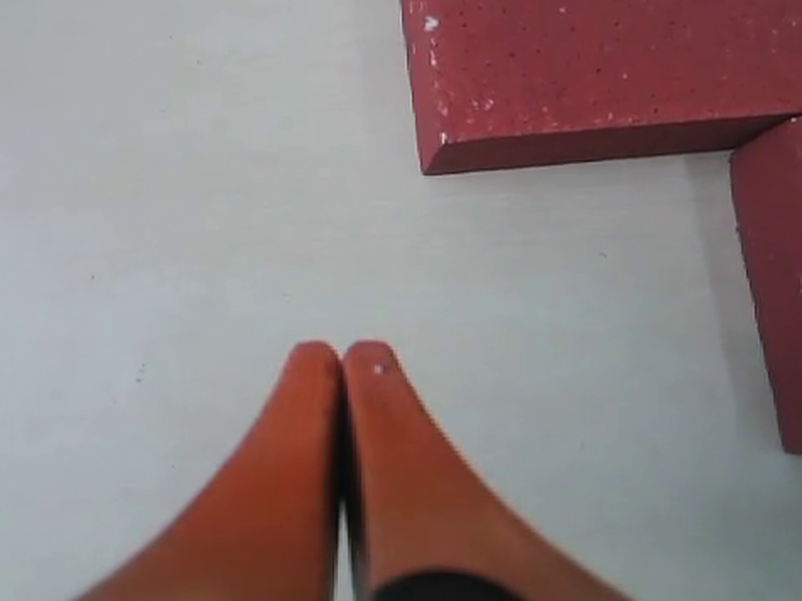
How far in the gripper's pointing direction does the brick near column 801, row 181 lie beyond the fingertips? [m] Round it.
0.18 m.
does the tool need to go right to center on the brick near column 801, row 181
Yes.
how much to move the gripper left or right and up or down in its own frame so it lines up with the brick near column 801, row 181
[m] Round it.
0.17 m right, then 0.03 m down.
